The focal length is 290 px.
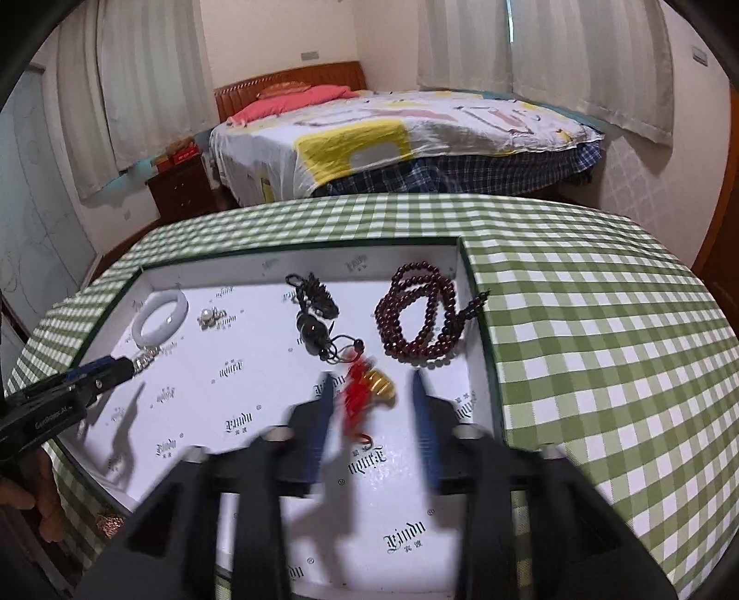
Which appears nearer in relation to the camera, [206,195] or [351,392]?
[351,392]

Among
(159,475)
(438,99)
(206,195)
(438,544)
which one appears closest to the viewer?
(438,544)

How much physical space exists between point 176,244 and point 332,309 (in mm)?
375

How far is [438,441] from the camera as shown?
7.9cm

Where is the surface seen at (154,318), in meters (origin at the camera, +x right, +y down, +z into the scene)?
(-0.219, 0.009, 0.223)

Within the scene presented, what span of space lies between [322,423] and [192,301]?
0.215 m

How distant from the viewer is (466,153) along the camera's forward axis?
55.5 centimetres

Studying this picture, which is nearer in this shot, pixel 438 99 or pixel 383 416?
pixel 383 416

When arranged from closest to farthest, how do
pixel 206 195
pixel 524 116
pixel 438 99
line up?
pixel 524 116 < pixel 438 99 < pixel 206 195

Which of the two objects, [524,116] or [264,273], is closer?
[264,273]

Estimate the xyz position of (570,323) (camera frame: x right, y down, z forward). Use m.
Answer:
(0.142, 0.010, 0.169)

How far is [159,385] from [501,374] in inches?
9.47

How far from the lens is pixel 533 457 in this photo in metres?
0.069

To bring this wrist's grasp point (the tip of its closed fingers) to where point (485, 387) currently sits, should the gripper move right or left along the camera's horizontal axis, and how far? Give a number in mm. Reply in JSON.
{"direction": "right", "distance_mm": 51}

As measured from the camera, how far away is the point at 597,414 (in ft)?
0.390

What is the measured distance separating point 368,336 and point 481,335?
0.074 metres

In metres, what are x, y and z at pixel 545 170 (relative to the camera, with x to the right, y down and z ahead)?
(0.594, -0.481, 0.761)

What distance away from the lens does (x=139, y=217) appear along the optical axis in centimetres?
173.2

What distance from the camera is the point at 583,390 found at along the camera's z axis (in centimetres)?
13.2

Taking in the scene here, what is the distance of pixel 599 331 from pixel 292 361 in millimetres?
219

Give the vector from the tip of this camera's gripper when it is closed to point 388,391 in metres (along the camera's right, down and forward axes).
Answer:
(0.007, 0.008, 0.020)

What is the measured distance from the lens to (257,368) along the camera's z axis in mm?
172

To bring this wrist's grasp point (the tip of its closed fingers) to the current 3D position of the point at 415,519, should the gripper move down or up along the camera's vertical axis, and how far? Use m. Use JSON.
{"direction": "down", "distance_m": 0.058}

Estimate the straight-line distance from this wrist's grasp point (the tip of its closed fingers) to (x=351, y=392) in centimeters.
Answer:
2.2

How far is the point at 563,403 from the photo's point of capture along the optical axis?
13.0cm

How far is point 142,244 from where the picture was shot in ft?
1.423
